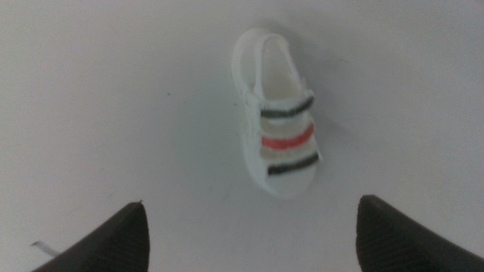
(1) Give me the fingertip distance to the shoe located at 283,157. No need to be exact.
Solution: About 5 in
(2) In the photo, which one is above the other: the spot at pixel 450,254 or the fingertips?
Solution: The fingertips
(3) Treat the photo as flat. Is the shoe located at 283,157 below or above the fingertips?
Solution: Above
